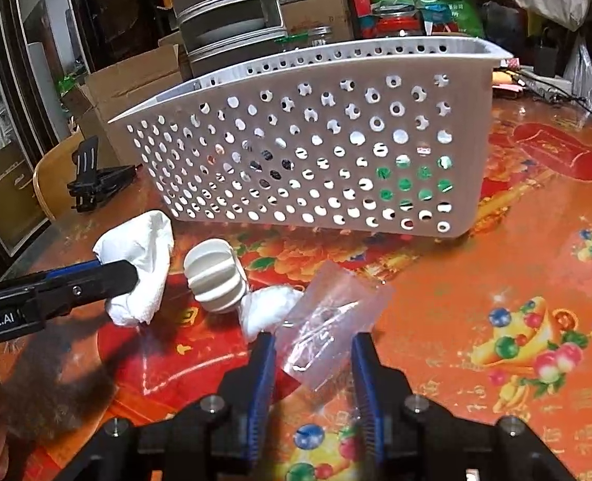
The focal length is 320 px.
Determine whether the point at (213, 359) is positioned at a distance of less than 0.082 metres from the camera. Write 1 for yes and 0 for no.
0

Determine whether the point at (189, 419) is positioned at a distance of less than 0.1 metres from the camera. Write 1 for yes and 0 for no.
1

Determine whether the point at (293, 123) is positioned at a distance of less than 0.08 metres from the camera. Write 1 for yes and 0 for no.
0

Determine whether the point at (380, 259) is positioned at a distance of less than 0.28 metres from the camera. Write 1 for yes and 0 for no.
1

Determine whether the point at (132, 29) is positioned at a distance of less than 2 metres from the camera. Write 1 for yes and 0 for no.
1

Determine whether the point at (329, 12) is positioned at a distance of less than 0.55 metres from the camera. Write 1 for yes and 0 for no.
0

